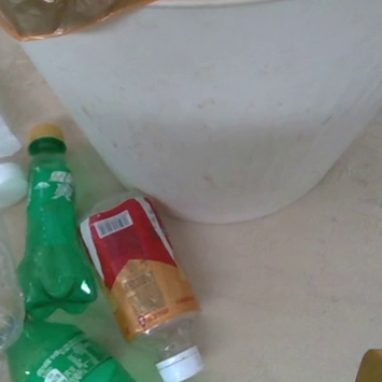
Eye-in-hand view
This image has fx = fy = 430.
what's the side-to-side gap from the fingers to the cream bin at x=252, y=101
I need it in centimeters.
right by 4.1 centimeters
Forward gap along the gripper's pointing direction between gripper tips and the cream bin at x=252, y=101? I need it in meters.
0.098 meters
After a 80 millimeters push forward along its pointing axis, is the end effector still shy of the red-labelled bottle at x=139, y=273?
yep
